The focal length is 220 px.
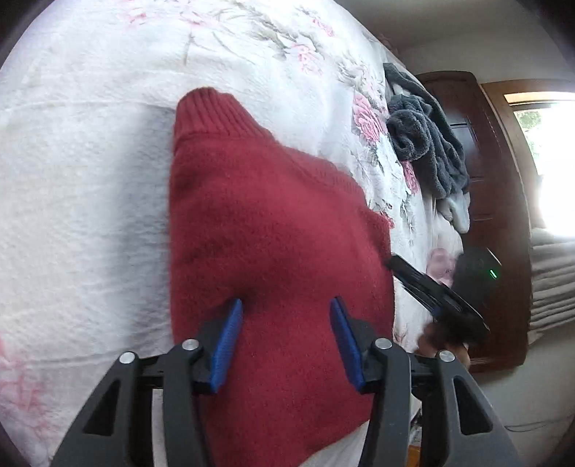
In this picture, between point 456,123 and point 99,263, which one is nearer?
point 99,263

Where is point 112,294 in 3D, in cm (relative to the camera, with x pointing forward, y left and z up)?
(10.0, 10.4, -3.5)

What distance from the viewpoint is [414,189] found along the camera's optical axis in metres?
0.54

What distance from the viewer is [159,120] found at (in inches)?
5.45

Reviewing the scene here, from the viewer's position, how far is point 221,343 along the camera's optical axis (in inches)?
3.07

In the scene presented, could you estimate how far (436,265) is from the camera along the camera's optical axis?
0.58 m

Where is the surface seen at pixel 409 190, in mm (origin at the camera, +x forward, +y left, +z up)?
(493, -304, 111)

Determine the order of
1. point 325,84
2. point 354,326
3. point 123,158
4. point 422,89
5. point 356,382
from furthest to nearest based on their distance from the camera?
1. point 422,89
2. point 325,84
3. point 123,158
4. point 354,326
5. point 356,382

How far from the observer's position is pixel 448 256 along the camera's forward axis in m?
0.59

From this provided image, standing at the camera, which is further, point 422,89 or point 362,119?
point 422,89

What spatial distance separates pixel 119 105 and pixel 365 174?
1.105 ft

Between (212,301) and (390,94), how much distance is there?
0.80 m

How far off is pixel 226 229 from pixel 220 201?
1.7cm

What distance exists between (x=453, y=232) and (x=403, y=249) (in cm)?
50.3

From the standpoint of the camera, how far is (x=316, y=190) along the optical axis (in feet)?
0.67

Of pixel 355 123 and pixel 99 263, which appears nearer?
pixel 99 263

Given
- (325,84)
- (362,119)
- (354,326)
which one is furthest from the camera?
(362,119)

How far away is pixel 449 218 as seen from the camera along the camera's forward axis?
0.69 metres

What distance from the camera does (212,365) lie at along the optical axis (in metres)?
0.07

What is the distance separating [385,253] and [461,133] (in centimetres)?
124.3

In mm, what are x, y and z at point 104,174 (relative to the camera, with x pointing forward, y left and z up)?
(107, 119, 41)

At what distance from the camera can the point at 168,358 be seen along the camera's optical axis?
0.06 m

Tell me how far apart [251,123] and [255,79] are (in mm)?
112
